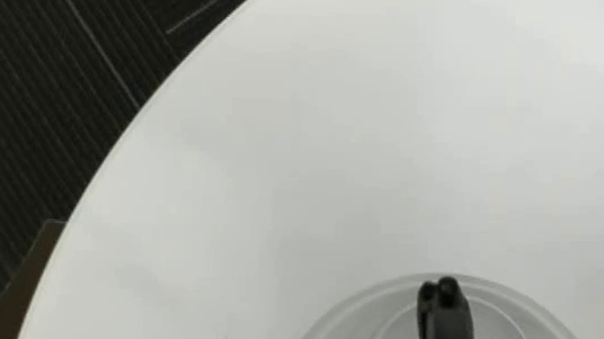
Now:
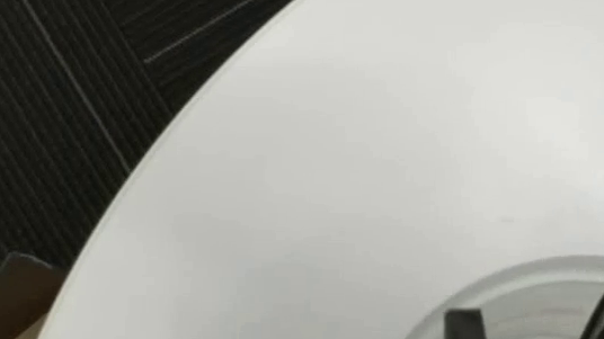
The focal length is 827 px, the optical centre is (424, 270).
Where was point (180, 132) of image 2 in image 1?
[136, 138]
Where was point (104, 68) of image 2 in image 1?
[129, 39]
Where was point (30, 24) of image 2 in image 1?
[60, 0]
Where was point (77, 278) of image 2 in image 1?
[58, 262]
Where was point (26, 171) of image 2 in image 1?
[63, 140]
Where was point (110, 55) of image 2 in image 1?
[135, 27]
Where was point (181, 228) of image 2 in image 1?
[140, 218]
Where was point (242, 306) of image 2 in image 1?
[192, 283]
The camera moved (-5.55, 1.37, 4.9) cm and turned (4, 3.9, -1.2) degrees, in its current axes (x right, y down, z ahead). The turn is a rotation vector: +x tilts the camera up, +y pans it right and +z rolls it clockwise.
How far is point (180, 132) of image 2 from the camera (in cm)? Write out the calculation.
In image 1: (136, 138)
Lens distortion: small
Corrected for the turn = (136, 138) rotated by (-4, -3.9, 1.2) degrees = (76, 187)
Shift in x = 76 − 180 = -104 px
Pixels from centre = 76 − 424 = -348 px
Depth = (focal length × move right − pixels from centre × move ahead) / shift = (827 × (-5.55) − (-348) × 4.9) / (-104) = (-4589.85 − (-1705.2)) / (-104) = -2884.65 / (-104) = 27.7 cm
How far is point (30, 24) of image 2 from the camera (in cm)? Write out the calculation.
In image 1: (60, 0)
Lens distortion: small
Corrected for the turn = (60, 0) rotated by (-4, -3.9, 1.2) degrees = (4, 47)
Shift in x = 4 − 30 = -26 px
Pixels from centre = 4 − 424 = -420 px
Depth = (focal length × move right − pixels from centre × move ahead) / shift = (827 × (-5.55) − (-420) × 4.9) / (-26) = (-4589.85 − (-2058)) / (-26) = -2531.85 / (-26) = 97.4 cm
